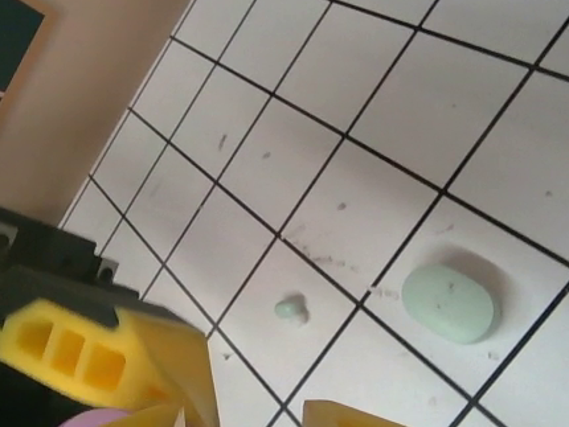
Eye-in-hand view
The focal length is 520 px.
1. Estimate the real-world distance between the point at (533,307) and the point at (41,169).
60.0 cm
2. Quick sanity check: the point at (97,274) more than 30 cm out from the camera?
no
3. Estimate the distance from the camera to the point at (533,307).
32.7 cm
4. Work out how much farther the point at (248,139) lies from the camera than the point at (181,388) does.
37.6 cm
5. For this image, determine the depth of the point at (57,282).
13.8 cm
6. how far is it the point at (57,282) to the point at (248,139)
37.9 cm
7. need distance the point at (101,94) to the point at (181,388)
62.4 cm
